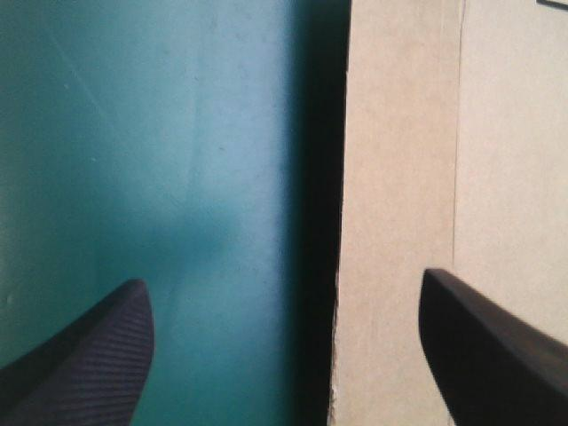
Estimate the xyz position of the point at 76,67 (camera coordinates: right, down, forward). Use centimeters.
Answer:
(-8.7, -5.3, 18.9)

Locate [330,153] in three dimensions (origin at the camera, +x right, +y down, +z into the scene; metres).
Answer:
(0.027, -0.020, 0.234)

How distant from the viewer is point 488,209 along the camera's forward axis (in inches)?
10.79

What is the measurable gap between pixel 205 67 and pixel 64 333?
149mm

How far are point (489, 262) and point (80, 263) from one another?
232mm

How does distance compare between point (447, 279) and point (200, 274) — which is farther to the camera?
point (200, 274)

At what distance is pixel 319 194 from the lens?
23.1cm

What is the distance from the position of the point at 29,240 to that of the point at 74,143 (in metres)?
0.044

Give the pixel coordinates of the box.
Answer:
(399, 177)

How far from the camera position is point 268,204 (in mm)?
221

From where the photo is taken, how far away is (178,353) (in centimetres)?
20.6

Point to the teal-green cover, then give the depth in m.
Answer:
(134, 160), 0.198 m

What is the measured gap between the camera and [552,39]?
295mm

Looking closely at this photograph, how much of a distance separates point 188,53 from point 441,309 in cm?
15.9

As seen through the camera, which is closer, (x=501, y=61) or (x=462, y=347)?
(x=462, y=347)

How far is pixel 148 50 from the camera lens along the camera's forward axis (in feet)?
0.655

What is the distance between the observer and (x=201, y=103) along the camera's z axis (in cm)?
20.9

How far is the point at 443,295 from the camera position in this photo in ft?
0.339

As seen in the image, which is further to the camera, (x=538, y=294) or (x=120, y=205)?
(x=538, y=294)
